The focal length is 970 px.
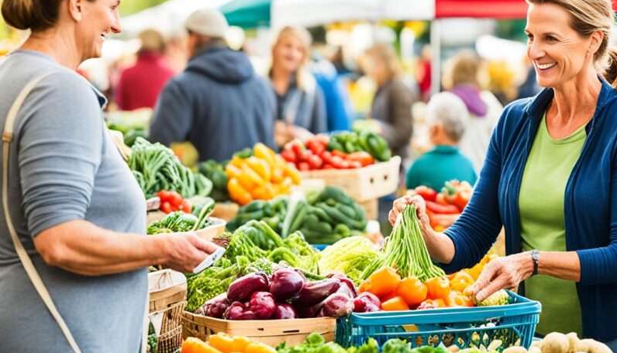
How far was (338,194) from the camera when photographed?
21.2 feet

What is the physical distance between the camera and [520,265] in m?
3.30

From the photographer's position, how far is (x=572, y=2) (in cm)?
345

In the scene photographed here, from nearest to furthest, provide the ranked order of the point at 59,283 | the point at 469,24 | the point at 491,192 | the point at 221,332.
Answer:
the point at 59,283
the point at 221,332
the point at 491,192
the point at 469,24

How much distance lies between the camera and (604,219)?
3.46 meters

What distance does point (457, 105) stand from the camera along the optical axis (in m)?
7.49

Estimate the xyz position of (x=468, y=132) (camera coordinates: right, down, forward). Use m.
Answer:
(1.57, -0.43, 9.50)

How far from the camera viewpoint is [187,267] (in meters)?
2.75

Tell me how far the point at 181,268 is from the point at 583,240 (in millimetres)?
1526

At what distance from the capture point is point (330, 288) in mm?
3364

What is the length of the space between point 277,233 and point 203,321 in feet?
8.59

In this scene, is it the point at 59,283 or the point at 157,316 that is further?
the point at 157,316

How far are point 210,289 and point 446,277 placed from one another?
3.14 ft

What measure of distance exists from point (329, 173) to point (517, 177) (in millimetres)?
3772

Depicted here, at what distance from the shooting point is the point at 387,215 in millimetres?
9582

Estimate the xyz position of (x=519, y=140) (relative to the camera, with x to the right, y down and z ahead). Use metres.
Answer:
(0.83, -0.14, 3.80)

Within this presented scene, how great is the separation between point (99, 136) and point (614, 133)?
183 centimetres

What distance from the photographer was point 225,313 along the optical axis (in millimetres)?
3412

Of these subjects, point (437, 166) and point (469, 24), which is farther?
point (469, 24)

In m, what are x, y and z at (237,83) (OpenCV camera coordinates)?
(-0.56, -0.73, 7.69)

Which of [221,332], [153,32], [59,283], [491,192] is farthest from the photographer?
[153,32]

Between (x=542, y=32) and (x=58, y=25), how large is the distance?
5.63ft
